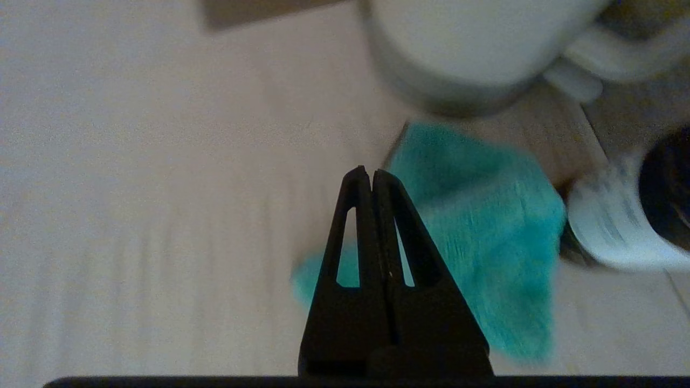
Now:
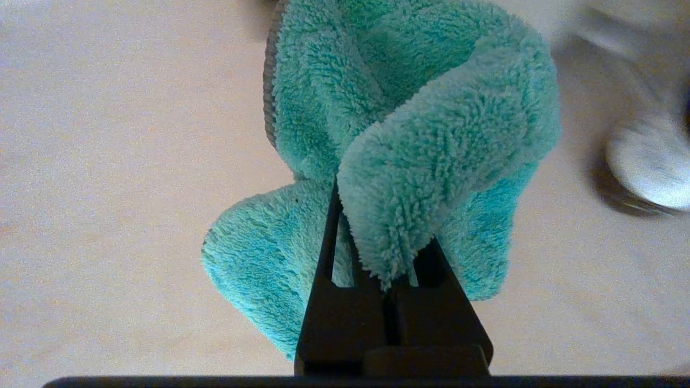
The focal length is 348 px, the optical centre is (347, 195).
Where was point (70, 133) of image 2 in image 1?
out of view
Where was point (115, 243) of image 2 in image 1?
out of view
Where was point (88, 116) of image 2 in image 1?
out of view
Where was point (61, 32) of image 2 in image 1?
out of view
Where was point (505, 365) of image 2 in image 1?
out of view
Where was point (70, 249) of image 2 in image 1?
out of view
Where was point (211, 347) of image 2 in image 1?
out of view
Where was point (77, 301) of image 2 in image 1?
out of view
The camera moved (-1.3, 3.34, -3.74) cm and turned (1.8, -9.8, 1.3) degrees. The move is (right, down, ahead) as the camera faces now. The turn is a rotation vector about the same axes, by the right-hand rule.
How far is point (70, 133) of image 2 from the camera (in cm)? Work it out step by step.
In image 1: out of view, so can't triangulate
Estimated depth ≈ 30.8 cm
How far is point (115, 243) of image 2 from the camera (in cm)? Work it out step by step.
In image 1: out of view, so can't triangulate
Estimated depth ≈ 30.1 cm
